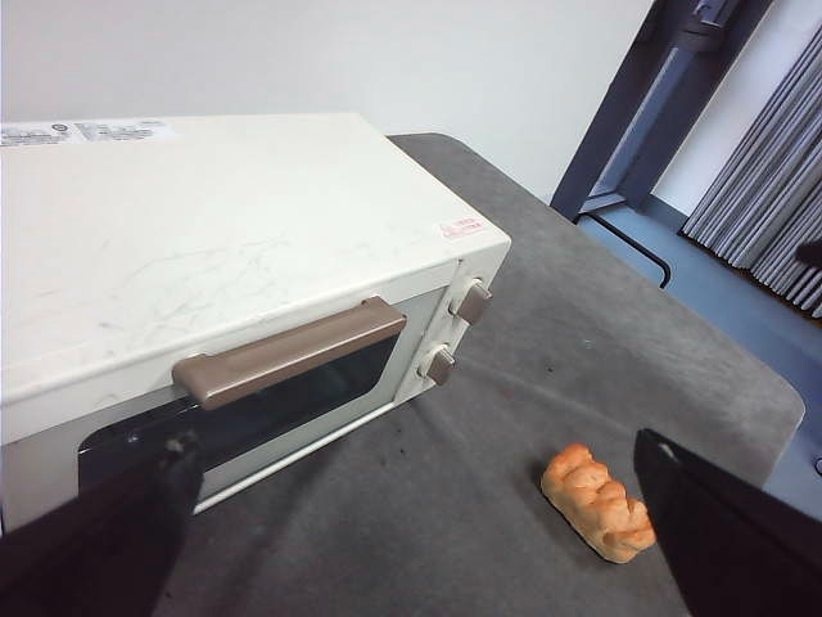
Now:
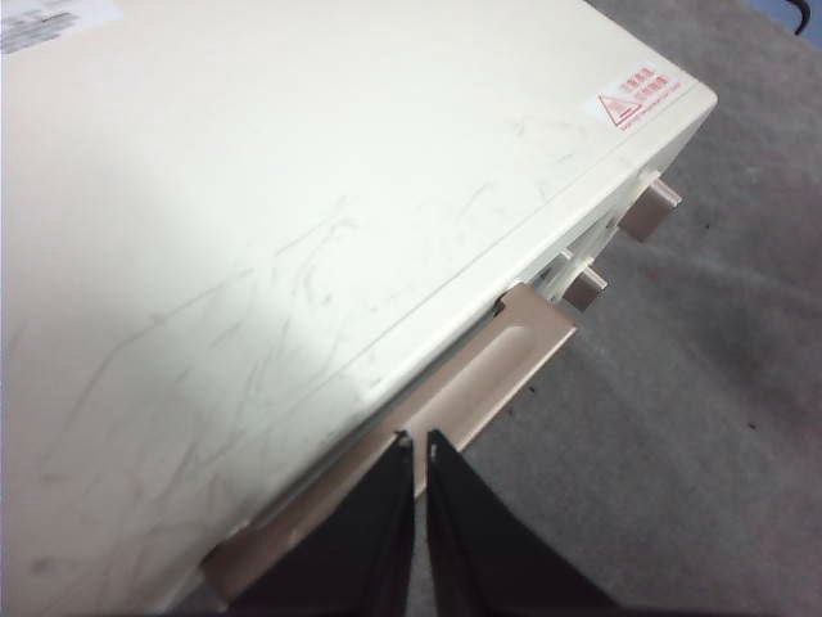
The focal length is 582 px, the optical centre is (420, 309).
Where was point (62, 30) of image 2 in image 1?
[144, 136]
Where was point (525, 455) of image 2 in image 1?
[389, 492]
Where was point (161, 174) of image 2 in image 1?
[189, 203]
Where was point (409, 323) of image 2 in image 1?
[309, 285]
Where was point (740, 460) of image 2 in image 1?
[555, 524]
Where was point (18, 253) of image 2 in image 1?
[110, 216]
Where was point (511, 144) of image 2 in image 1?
[384, 232]
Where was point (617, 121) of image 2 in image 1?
[447, 235]
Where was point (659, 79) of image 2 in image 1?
[477, 223]
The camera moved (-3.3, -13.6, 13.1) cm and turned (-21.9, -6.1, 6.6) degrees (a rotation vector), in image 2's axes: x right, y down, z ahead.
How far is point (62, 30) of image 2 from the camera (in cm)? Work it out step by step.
In image 1: (144, 136)
Lens distortion: small
Corrected for the turn = (144, 136) rotated by (21.9, 6.1, -6.6) degrees = (136, -96)
Shift in y = -96 - 30 = -126 px
Pixels from centre = -96 - 309 = -405 px
Depth = (focal length * move down - pixels from centre * move ahead) / shift = (582 * (-13.6) - (-405) * 13.1) / (-126) = (-7915.2 - (-5305.5)) / (-126) = -2609.7 / (-126) = 20.7 cm
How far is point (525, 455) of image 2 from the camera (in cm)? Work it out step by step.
In image 1: (389, 492)
Lens distortion: small
Corrected for the turn = (389, 492) rotated by (21.9, 6.1, -6.6) degrees = (459, 263)
Shift in y = 263 - 455 = -192 px
Pixels from centre = 263 - 309 = -46 px
Depth = (focal length * move down - pixels from centre * move ahead) / shift = (582 * (-13.6) - (-46) * 13.1) / (-192) = (-7915.2 - (-602.6)) / (-192) = -7312.6 / (-192) = 38.1 cm
